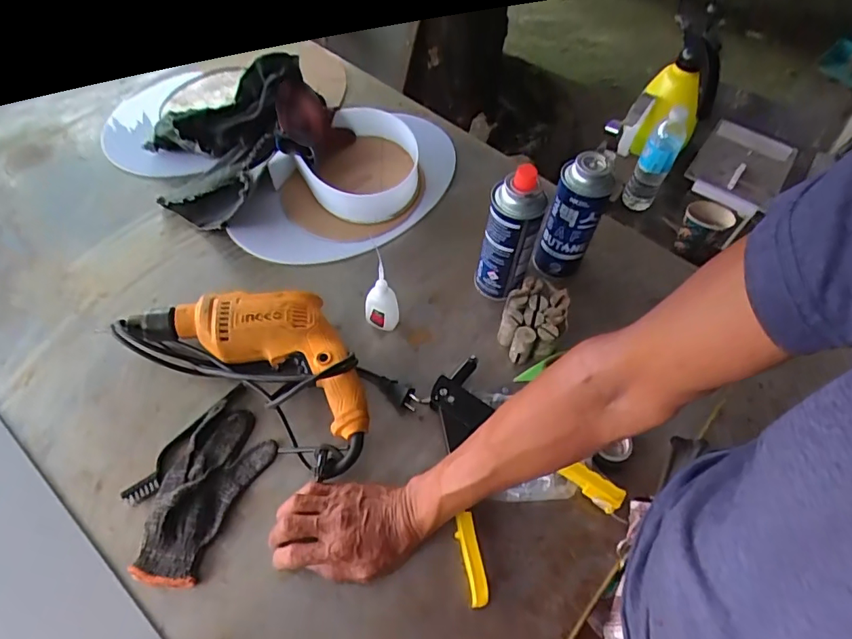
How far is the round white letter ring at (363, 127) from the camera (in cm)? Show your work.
Opposite edges: (294, 159), (418, 159)
Actual size ≈ 19.4 cm
Size in pixels = 418 - 294 = 124 px
Focal length ≈ 520 px
Distance = focal length · actual size / size in pixels = 520 · 19.4 / 124 = 81.4 cm
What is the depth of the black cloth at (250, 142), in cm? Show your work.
Opposite edges: (156, 202), (321, 95)
Actual size ≈ 30.7 cm
Size in pixels = √((321 - 156)² + (202 - 95)²) = 197 px
Distance = focal length · actual size / size in pixels = 520 · 30.7 / 197 = 81.0 cm
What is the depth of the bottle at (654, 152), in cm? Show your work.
Opposite edges: (684, 107), (629, 209)
Actual size ≈ 22.3 cm
Size in pixels = √((684 - 629)² + (209 - 107)²) = 116 px
Distance = focal length · actual size / size in pixels = 520 · 22.3 / 116 = 100.0 cm
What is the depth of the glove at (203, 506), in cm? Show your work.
Opposite edges: (252, 413), (145, 583)
Actual size ≈ 21.3 cm
Size in pixels = √((252 - 145)² + (583 - 413)²) = 201 px
Distance = focal length · actual size / size in pixels = 520 · 21.3 / 201 = 55.1 cm
